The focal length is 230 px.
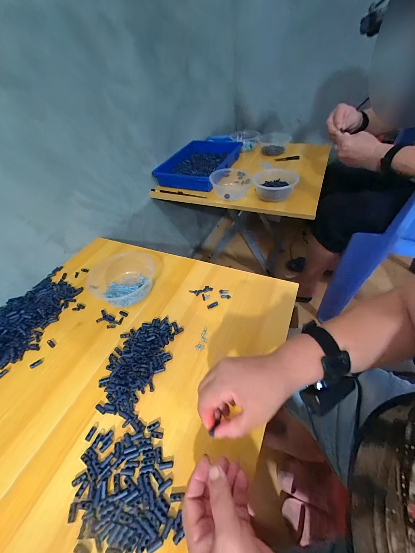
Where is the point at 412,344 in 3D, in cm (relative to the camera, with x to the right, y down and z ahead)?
(23.3, 7.7, 26.6)

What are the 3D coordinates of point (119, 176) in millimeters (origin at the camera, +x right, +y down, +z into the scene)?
(-265, -302, 706)

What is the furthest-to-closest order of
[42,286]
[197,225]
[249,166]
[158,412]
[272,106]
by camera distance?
[197,225], [272,106], [249,166], [42,286], [158,412]

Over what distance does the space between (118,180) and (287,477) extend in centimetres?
96.1

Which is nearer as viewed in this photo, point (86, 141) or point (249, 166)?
point (86, 141)

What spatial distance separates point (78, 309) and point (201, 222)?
2.776 ft

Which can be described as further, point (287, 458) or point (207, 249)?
point (207, 249)

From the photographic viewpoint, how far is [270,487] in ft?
2.059

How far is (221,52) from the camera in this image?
680 mm

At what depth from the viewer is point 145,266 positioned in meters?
0.545

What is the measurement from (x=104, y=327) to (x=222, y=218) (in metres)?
0.950

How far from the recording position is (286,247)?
1090mm

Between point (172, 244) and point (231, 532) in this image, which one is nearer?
point (231, 532)

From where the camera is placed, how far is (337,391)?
294mm

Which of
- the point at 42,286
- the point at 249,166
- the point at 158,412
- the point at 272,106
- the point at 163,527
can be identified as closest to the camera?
the point at 163,527

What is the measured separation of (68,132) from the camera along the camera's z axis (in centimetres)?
53.3

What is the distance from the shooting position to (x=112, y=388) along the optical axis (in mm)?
375

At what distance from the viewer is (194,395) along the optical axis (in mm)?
367

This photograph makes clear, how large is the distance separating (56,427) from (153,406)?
0.479 ft

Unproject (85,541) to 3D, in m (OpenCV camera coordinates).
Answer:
(-0.137, 0.298, 0.263)

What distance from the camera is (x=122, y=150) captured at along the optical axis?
699 millimetres

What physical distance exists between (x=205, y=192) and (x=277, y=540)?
3.075 ft

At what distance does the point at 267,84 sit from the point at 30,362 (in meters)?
1.066
